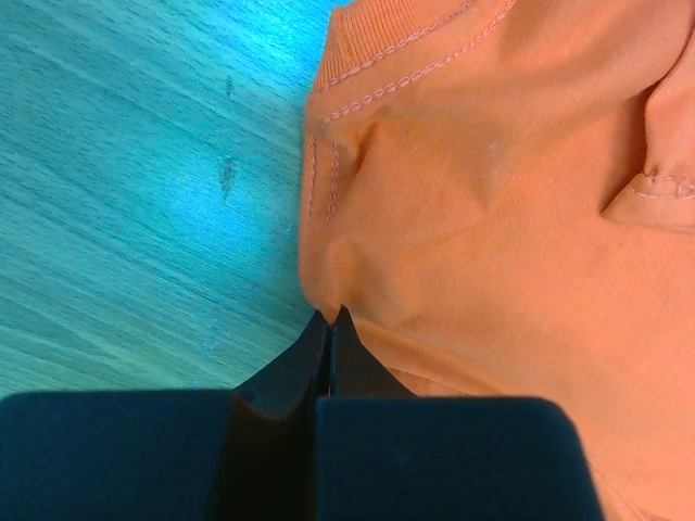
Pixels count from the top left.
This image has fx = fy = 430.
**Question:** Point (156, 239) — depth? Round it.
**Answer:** 0.14 meters.

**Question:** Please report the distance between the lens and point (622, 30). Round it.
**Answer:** 0.12 meters.

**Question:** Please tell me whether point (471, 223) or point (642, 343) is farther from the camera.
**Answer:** Point (642, 343).

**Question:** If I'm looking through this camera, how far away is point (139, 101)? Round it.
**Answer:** 0.13 meters.

